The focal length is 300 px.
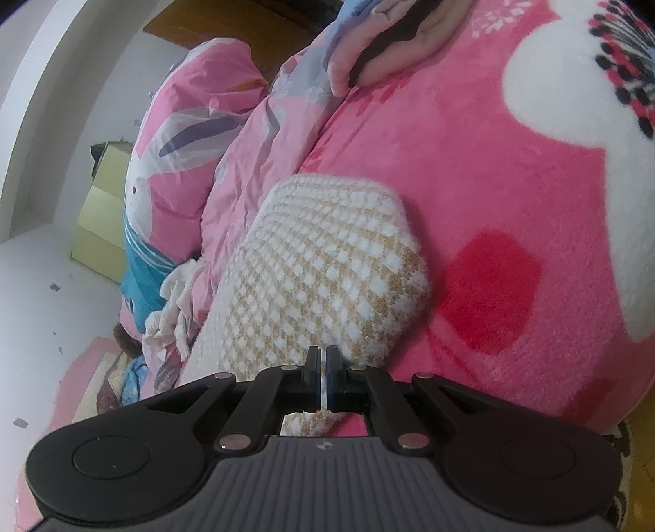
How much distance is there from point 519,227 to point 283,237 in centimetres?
17.7

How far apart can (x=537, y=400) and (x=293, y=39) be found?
2696 millimetres

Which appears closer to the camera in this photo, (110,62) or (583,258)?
(583,258)

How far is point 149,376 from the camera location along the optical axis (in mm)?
1130

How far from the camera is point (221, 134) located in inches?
27.75

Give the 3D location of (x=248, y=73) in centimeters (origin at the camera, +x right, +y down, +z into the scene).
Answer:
(-22.1, -59.8, 70.7)

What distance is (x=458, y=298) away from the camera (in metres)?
0.12

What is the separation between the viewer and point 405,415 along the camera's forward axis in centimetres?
6.8

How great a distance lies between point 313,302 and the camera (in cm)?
16.6

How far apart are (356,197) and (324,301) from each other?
69 mm

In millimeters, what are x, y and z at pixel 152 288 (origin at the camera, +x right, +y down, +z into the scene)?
(-583, 18, 914)

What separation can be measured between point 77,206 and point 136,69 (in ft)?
4.40

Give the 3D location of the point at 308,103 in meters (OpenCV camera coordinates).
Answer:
(-0.033, -0.352, 0.528)

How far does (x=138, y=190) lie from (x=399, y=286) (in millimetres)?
894

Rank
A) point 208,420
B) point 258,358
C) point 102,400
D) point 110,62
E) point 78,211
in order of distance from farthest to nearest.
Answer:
1. point 78,211
2. point 110,62
3. point 102,400
4. point 258,358
5. point 208,420

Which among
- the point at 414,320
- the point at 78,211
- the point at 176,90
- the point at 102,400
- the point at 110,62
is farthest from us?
the point at 78,211

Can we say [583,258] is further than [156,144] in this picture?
No

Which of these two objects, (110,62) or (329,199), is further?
(110,62)

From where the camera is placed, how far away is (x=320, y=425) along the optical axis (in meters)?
0.13

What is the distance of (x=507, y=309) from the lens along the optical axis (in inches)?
3.73

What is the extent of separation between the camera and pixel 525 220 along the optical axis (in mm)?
98

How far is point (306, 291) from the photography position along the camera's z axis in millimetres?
174

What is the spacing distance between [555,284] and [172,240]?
946 mm
